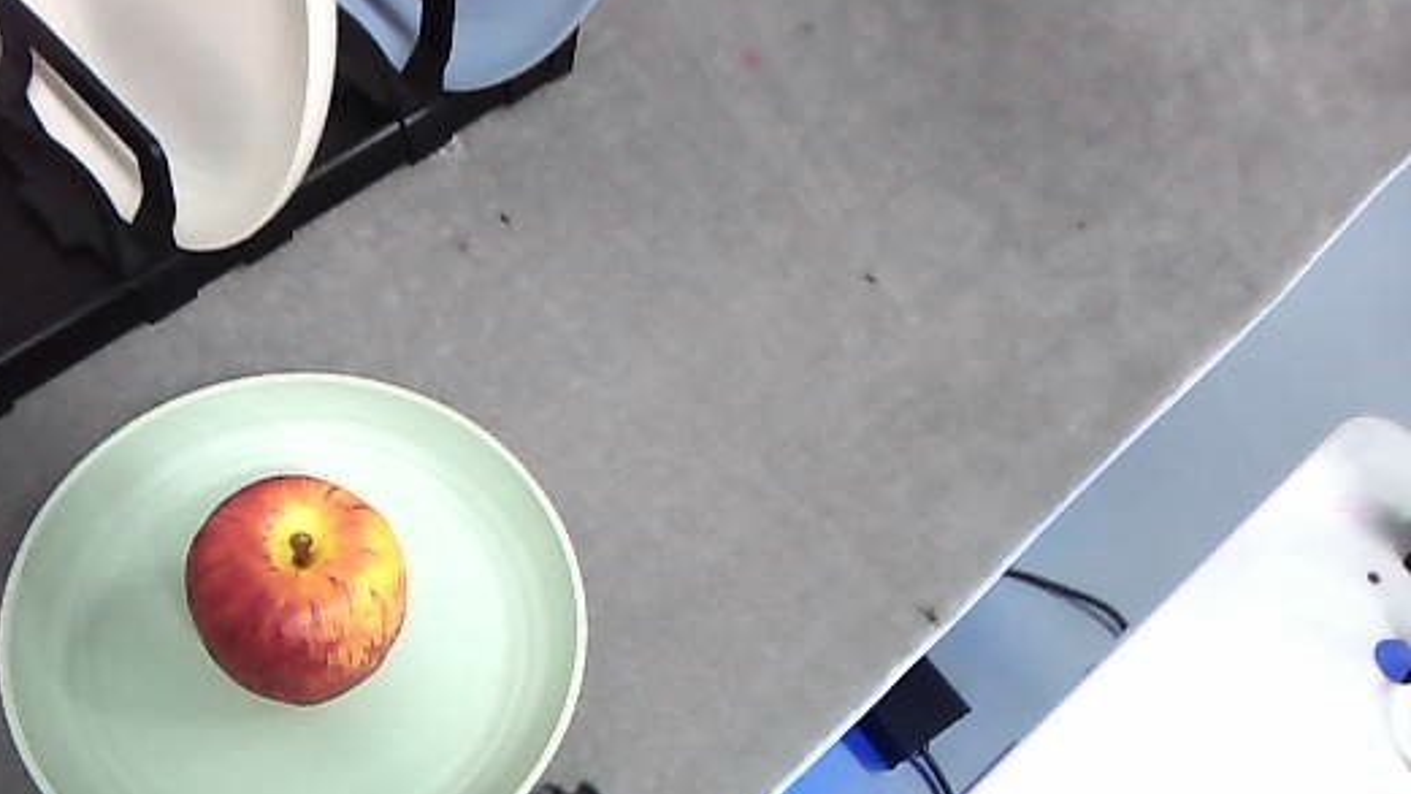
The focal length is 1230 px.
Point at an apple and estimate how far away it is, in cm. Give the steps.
Location: (293, 570)
Edge pixels: (295, 475), (295, 703)
Size in the image = 703 - 475 = 228 px
Real size ~ 7.6 cm
Depth = focal length * real size / size in the image = 1230 * 7.6 / 228 = 41.0 cm
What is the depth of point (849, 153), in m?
0.579
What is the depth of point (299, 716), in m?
0.436
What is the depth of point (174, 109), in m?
0.482
